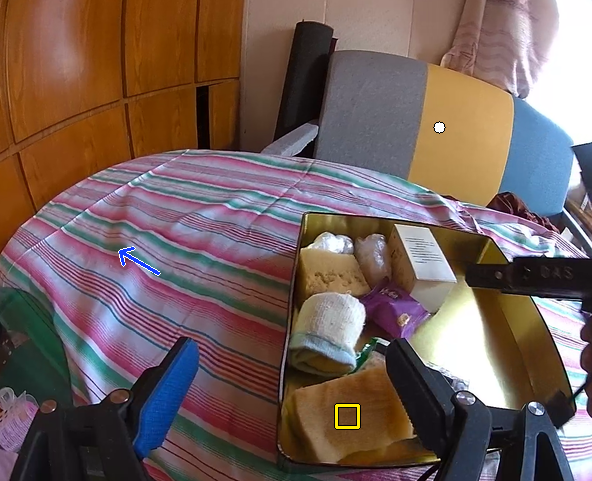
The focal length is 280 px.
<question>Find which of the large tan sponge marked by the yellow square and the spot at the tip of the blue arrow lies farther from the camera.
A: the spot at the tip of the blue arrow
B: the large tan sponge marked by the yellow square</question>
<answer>A</answer>
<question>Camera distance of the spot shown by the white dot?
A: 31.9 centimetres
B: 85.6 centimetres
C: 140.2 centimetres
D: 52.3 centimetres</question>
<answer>B</answer>
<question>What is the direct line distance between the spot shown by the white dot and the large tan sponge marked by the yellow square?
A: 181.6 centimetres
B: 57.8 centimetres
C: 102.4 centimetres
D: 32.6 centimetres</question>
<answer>C</answer>
